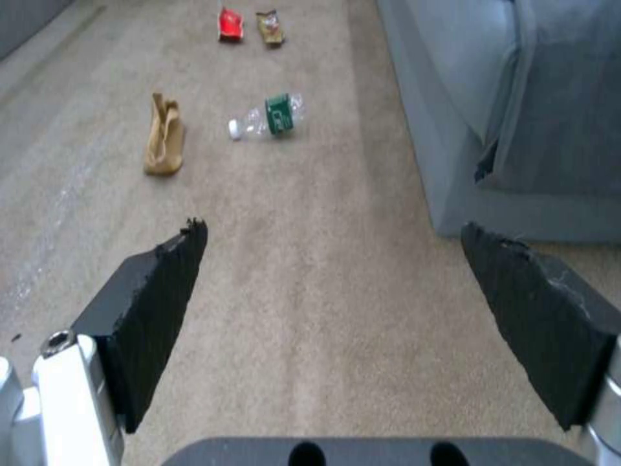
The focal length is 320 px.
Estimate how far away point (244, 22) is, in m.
1.140
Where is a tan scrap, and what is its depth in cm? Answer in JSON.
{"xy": [163, 135], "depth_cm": 69.5}
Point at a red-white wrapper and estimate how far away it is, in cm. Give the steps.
Pixel: (229, 24)
Opposite edges: (217, 23), (242, 23)
Span in the image = 242 - 217 = 25 px
Actual span ≈ 8.6 cm
Distance from the camera = focal length · actual span / span in the image = 320 · 8.6 / 25 = 110.1 cm
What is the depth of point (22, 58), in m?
1.002
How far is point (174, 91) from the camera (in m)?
0.874
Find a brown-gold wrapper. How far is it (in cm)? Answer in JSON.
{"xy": [270, 27], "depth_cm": 107.7}
